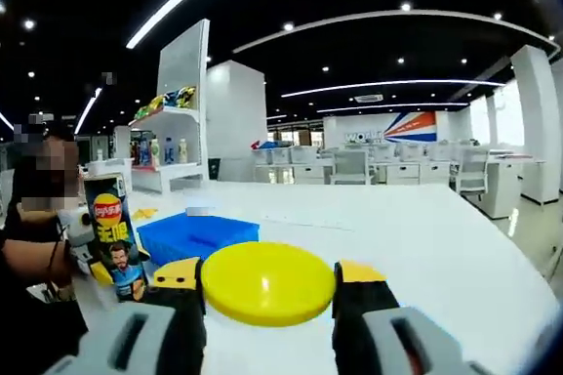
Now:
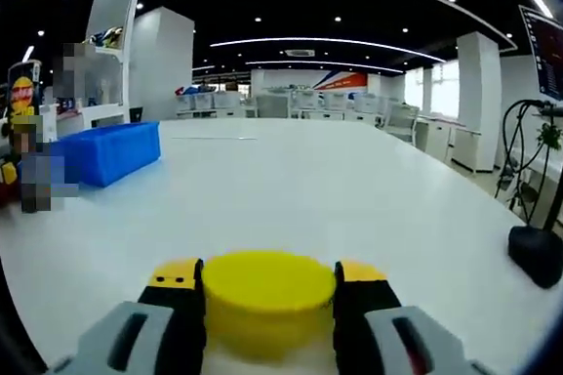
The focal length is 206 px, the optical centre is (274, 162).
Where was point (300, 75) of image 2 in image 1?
[370, 119]
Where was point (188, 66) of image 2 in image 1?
[262, 117]
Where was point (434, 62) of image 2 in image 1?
[495, 88]
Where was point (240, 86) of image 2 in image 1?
[313, 133]
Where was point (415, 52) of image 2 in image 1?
[475, 81]
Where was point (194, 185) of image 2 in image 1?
hidden
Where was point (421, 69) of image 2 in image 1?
[483, 98]
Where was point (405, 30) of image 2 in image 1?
[464, 61]
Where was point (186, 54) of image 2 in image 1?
[259, 105]
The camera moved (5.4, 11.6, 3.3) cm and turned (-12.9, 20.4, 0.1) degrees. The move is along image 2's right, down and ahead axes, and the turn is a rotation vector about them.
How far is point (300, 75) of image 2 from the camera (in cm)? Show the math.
Match in image 1: (370, 119)
Lens distortion: too large to triangulate
Estimated depth ≈ 533.3 cm
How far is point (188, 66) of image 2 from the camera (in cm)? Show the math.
Match in image 1: (262, 117)
Lens distortion: too large to triangulate
Estimated depth ≈ 327.3 cm
